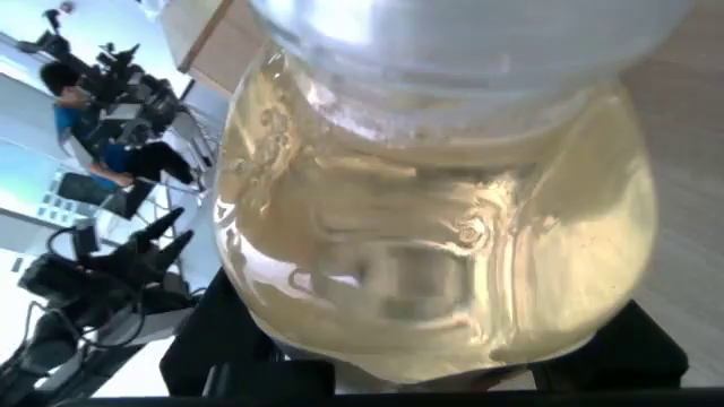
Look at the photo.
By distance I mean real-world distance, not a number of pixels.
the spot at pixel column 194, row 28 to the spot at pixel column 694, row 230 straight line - 34.9 inches
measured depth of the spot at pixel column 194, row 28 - 31.1 inches
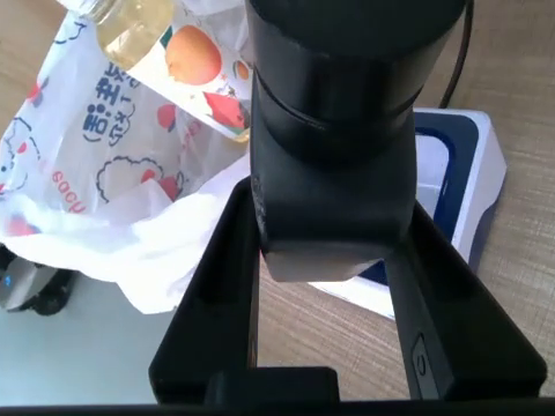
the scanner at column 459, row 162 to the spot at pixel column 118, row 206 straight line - 12.8 inches
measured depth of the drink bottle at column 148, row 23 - 9.9 inches
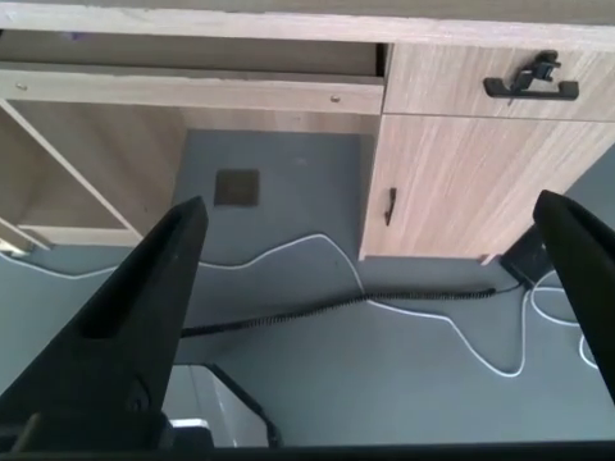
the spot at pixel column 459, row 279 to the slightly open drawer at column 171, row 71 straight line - 32.5 inches
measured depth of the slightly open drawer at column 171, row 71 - 19.8 inches
